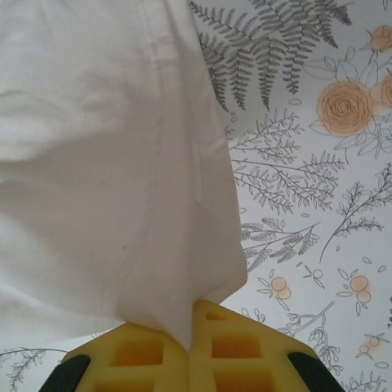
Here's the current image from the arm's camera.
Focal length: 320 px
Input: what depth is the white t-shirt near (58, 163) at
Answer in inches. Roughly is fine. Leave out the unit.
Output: 8
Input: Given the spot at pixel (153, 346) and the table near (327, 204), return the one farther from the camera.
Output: table near (327, 204)
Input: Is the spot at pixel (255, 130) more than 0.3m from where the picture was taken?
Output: No
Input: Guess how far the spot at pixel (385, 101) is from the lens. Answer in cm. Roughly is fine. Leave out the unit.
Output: 24
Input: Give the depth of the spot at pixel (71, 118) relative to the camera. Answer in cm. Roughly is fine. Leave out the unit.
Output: 22
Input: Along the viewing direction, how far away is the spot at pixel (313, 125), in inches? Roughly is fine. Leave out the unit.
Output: 9
